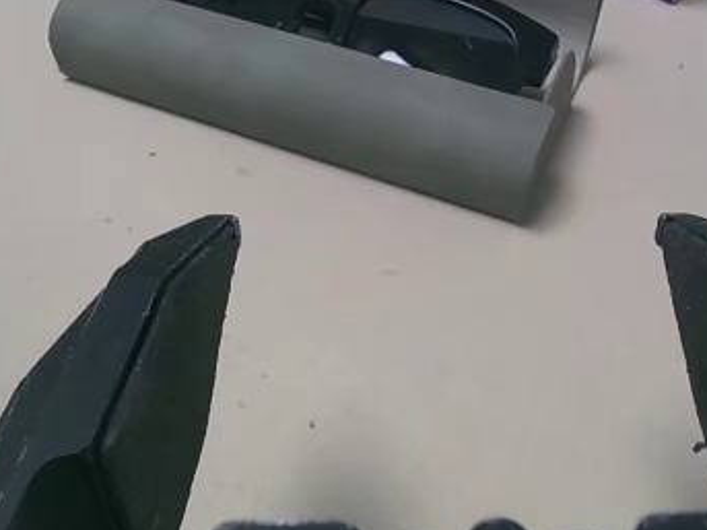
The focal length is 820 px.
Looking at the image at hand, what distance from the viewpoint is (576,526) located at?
165 mm

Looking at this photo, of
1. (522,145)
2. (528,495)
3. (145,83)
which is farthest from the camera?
(145,83)

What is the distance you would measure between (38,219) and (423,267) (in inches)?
3.97

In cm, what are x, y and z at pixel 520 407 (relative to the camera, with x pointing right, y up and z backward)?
(3.7, -3.1, -18.2)

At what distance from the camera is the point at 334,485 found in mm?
169

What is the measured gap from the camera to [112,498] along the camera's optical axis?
82 millimetres

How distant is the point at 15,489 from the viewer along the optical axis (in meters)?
0.07

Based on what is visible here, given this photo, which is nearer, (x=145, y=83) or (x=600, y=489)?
(x=600, y=489)

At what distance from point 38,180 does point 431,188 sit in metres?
0.11

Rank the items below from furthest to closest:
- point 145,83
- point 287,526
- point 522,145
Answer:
point 145,83 > point 522,145 > point 287,526

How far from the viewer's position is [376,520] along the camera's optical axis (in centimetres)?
16.5

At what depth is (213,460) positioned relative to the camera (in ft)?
0.56

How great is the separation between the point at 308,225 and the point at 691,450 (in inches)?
4.12

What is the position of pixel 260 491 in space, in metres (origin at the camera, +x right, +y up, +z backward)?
(-0.018, -0.045, -0.168)

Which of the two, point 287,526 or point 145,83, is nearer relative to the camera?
point 287,526

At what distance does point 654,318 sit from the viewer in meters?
0.20

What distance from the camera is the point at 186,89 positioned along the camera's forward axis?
0.23 m

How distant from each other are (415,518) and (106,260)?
9.8 cm

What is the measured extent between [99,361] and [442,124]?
139 mm

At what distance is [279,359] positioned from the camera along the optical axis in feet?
0.62

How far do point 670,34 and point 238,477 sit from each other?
0.701ft

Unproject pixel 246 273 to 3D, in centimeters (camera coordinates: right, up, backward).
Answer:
(-2.6, -0.2, -20.3)

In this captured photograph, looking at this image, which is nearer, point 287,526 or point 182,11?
point 287,526
